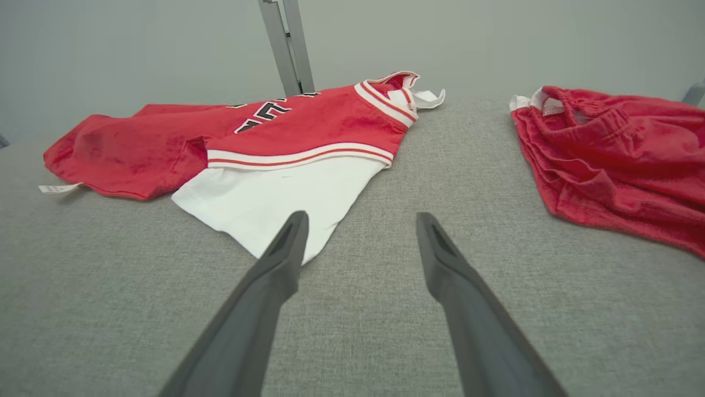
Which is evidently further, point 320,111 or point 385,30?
point 385,30

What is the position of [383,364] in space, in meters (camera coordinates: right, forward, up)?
(0.016, 0.134, -0.084)

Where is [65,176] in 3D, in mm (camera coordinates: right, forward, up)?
(-302, 276, 21)

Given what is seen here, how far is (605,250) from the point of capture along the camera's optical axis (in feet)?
0.54

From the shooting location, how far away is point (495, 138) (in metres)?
0.26

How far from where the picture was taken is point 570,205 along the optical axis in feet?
0.59

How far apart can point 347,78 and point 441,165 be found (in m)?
0.50

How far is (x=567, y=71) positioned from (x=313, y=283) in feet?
2.53

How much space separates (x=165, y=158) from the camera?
0.26 m

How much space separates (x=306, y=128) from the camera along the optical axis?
271mm

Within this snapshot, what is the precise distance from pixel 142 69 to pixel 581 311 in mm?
910

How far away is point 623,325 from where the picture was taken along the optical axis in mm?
134

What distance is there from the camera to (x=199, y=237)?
0.667 ft

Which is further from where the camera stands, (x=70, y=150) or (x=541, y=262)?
(x=70, y=150)

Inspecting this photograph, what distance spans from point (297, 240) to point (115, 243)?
0.20 metres

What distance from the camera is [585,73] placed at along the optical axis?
2.014ft

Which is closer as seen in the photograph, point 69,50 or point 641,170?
point 641,170

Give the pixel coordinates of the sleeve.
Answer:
(264,199)
